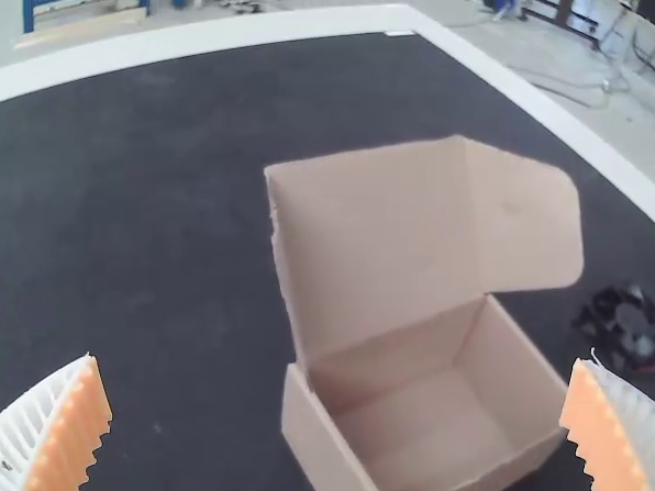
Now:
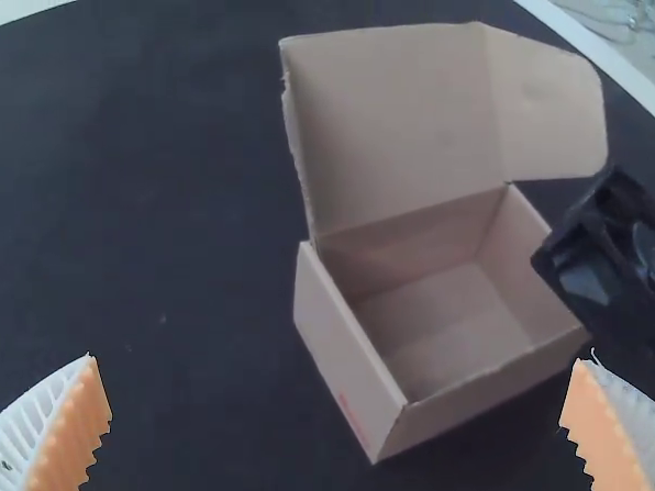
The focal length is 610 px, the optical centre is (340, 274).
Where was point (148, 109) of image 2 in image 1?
[132, 211]
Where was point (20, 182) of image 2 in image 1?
[9, 283]
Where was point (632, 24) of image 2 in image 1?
[606, 86]
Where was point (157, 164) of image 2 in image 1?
[143, 270]
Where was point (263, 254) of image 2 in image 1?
[249, 365]
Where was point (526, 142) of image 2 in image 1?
[505, 256]
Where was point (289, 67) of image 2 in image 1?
[276, 201]
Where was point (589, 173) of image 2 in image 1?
[566, 283]
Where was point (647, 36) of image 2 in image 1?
[622, 97]
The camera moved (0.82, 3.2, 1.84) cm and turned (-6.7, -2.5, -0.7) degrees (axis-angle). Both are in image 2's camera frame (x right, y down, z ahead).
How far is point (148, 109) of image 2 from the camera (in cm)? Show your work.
In image 1: (132, 211)
Lens distortion: too large to triangulate
Depth by eye ≈ 58.5 cm
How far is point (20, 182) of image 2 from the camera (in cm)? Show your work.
In image 1: (9, 283)
Lens distortion: too large to triangulate
Depth by eye ≈ 49.9 cm
